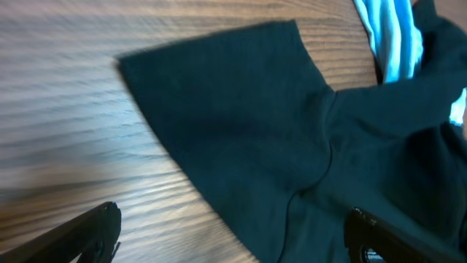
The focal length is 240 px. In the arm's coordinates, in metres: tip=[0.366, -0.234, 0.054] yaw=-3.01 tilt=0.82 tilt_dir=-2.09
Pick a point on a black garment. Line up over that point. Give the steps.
Black garment: pixel (292, 150)
Spot straight below the gripper: (175, 198)
Offset right in the image ≈ 0.097 m
Offset up in the image ≈ 0.035 m
Image right, in the arm's axes = (cos(yaw), sin(yaw)) = (cos(-3.01), sin(-3.01)) = (-0.991, -0.131)
Image up, in the arm's axes = (-sin(yaw), cos(yaw)) = (0.131, -0.991)
Move = offset right · image right + offset up · image up = 0.097 · (-0.991, -0.131) + 0.035 · (0.131, -0.991) = (-0.092, -0.047) m
Goal = tip + move = (0.366, -0.234) + (-0.092, -0.047) = (0.274, -0.281) m
Distance to move = √((-0.092)² + (-0.047)²) = 0.103 m
Lined up already (within 0.02 m)? 0.103 ≥ 0.02, so no
